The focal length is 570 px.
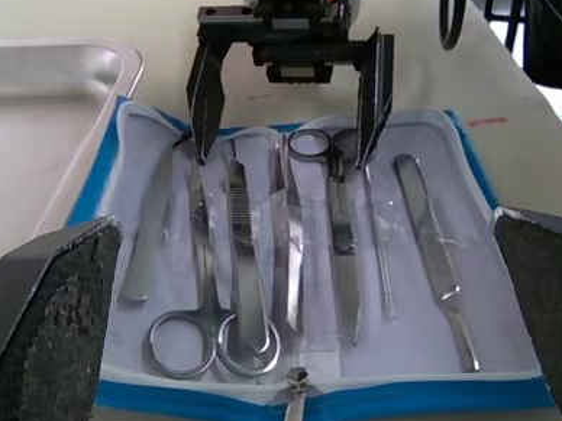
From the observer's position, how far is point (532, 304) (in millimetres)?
92

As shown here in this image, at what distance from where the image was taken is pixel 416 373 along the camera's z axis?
0.188 meters

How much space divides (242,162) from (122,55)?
116 mm

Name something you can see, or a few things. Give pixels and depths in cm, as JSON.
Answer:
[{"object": "pack", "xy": [296, 264], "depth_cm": 22.7}]

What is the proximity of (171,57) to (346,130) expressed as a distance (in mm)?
139

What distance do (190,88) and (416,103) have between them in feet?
0.415

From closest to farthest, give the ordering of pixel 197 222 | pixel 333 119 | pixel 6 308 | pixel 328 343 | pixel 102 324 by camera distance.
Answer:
pixel 6 308, pixel 102 324, pixel 328 343, pixel 197 222, pixel 333 119

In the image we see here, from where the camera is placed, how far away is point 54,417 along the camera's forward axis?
7.1cm

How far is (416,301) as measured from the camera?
0.210 meters

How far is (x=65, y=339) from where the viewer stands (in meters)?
0.076

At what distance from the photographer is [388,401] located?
178 mm

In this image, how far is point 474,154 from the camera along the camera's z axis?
0.892 feet

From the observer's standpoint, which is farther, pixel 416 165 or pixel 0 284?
pixel 416 165

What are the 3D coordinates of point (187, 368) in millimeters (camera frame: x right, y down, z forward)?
(-31, 53, 192)

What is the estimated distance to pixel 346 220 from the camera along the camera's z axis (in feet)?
0.799

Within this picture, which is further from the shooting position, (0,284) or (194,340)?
(194,340)

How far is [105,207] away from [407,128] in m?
0.155

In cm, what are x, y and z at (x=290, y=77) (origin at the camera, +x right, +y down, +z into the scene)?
(0.5, -7.5, 31.5)
